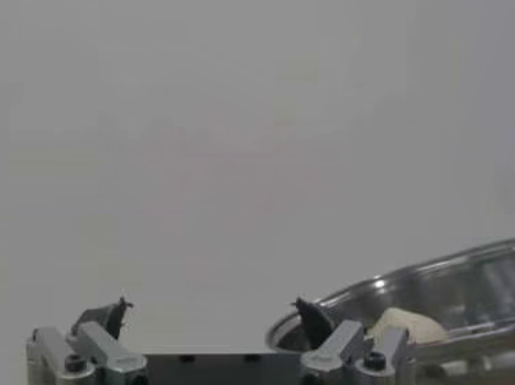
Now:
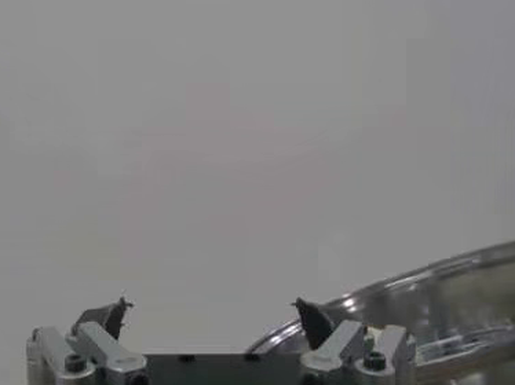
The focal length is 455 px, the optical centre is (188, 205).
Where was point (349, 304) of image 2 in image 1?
[379, 285]
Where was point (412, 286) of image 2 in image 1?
[446, 271]
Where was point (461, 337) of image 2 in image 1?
[492, 324]
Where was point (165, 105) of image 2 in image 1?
[202, 82]
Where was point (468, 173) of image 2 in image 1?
[510, 161]
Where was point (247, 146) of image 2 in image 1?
[282, 126]
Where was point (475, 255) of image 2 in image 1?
[514, 241]
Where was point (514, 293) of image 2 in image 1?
out of view
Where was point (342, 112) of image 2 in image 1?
[380, 93]
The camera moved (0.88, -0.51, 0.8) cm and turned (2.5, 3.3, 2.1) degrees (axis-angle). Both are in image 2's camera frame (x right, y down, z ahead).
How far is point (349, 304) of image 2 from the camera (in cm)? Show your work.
Match in image 1: (379, 285)
Lens distortion: small
With the camera's turn undone = (379, 285) rotated by (-2.5, -3.3, -2.1) degrees = (353, 297)
Parallax in y = 297 - 304 = -7 px, too small to triangulate
Depth ~ 43.3 cm
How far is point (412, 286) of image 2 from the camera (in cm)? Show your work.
Match in image 1: (446, 271)
Lens distortion: small
With the camera's turn undone = (446, 271) rotated by (-2.5, -3.3, -2.1) degrees = (417, 280)
Parallax in y = 280 - 286 = -6 px, too small to triangulate
Depth ~ 43.0 cm
